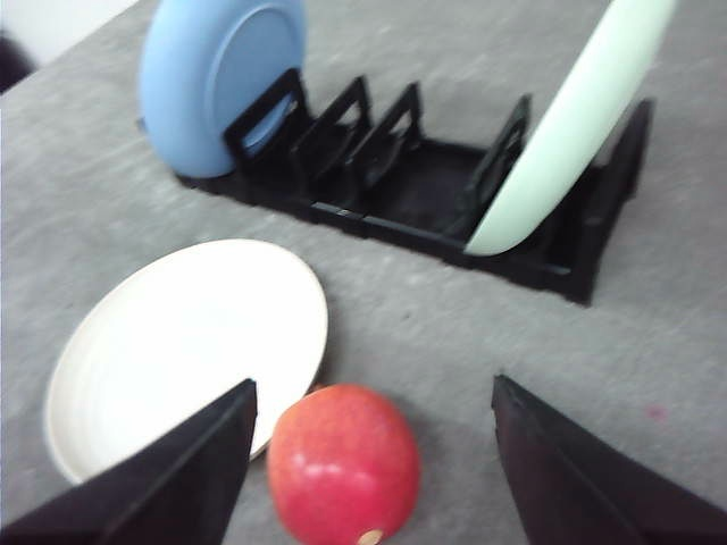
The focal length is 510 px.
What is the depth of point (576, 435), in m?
0.095
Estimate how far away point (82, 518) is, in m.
0.070
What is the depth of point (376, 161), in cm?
42.9
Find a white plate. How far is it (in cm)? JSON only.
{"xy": [220, 312], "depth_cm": 40.5}
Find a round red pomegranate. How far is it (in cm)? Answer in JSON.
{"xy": [342, 454], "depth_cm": 23.5}
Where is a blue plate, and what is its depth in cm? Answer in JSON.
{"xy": [216, 53], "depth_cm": 37.0}
